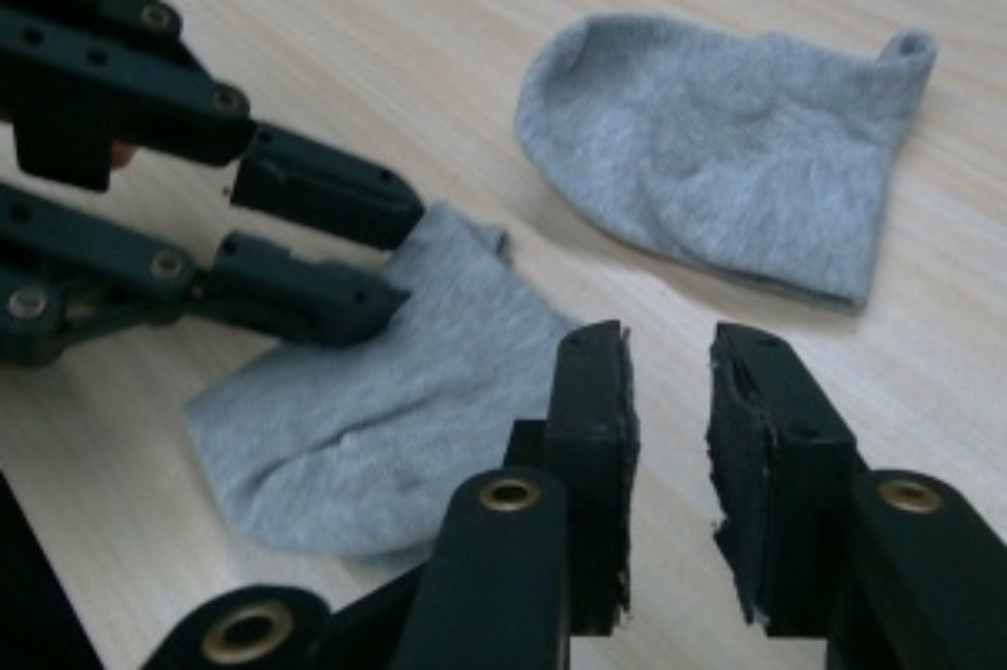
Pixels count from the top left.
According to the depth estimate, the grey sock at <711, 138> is 0.187 m from the camera.
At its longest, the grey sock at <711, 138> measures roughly 0.092 m.
